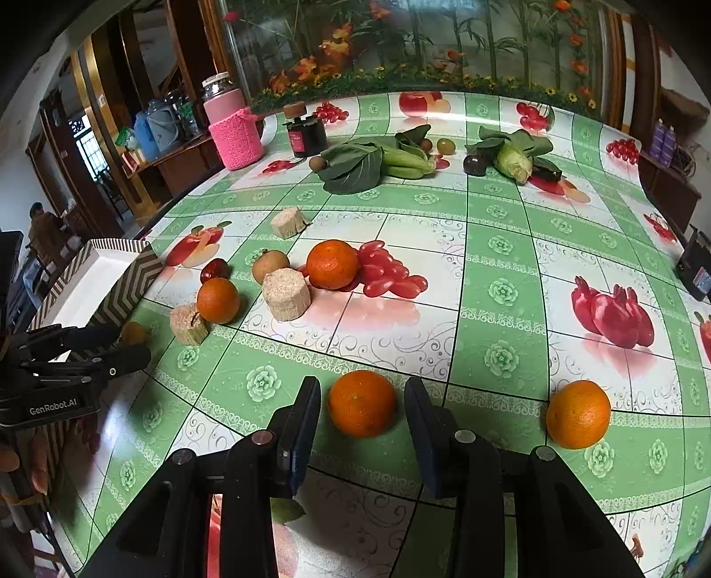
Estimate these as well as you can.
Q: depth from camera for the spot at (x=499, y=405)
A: 0.120 metres
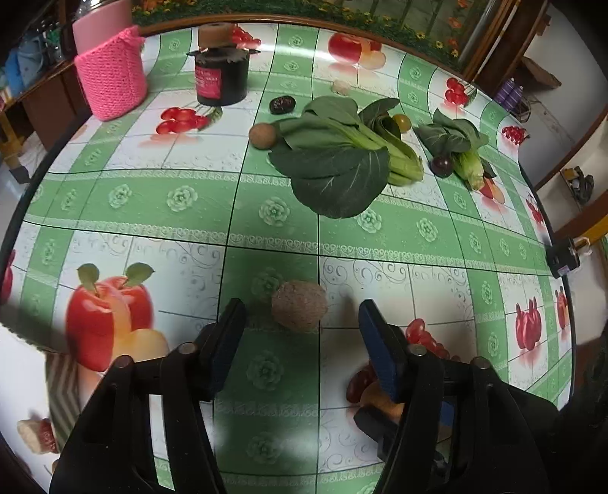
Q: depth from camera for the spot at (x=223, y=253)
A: 0.139 metres
